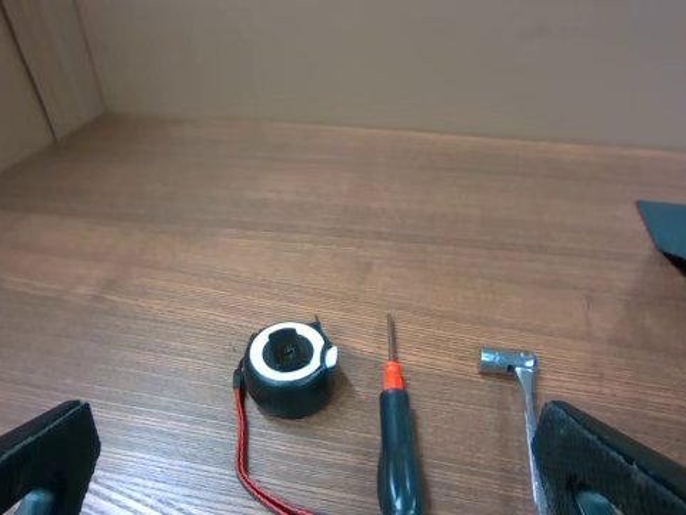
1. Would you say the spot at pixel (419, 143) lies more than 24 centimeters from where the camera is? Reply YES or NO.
YES
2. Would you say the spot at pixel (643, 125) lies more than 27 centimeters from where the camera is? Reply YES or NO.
YES
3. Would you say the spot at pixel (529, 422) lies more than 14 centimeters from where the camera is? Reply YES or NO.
YES
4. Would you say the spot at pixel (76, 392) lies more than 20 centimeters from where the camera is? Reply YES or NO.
YES
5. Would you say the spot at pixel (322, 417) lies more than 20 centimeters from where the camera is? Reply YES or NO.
YES
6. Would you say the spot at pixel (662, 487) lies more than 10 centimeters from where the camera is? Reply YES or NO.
NO
